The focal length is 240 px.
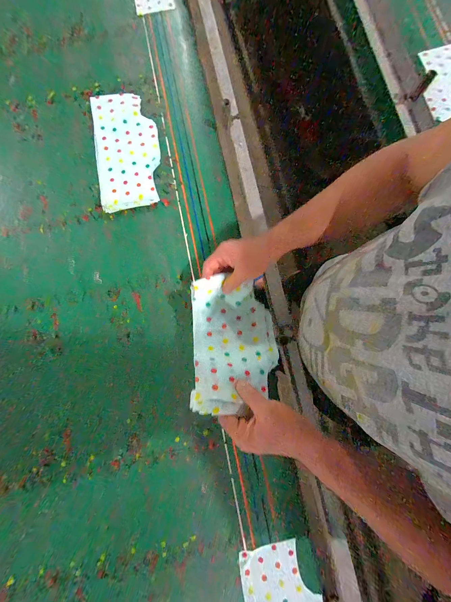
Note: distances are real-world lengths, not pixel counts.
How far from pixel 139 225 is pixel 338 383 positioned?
51.4cm

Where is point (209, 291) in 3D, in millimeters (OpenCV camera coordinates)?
(-29, -18, 441)

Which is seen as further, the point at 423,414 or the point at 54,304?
the point at 54,304

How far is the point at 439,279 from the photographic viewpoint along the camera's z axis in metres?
0.213

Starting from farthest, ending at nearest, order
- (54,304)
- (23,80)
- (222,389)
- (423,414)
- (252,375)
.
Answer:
(23,80) → (54,304) → (252,375) → (222,389) → (423,414)

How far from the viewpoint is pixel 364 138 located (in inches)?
28.45

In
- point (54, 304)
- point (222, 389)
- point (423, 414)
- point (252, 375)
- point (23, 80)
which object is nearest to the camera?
point (423, 414)

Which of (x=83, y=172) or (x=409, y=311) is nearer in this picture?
(x=409, y=311)

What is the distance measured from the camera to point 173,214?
55.8 centimetres

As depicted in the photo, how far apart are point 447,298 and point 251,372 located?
0.930ft

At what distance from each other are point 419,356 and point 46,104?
919 millimetres

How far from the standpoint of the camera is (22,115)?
607 millimetres

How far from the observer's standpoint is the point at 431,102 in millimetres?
620

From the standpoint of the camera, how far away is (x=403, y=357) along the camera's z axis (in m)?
0.244

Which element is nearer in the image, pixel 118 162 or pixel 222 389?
pixel 222 389

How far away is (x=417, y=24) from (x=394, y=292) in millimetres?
910

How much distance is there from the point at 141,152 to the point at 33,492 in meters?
0.721

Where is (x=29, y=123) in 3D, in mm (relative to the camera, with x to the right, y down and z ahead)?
(-489, -442, 605)

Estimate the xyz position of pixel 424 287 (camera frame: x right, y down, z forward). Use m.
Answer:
(0.185, -0.012, 0.225)

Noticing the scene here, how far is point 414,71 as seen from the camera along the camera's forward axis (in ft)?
2.077

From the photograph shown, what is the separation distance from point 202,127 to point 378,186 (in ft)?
1.585

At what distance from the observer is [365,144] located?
0.733 m

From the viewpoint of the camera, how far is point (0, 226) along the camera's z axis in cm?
57.2
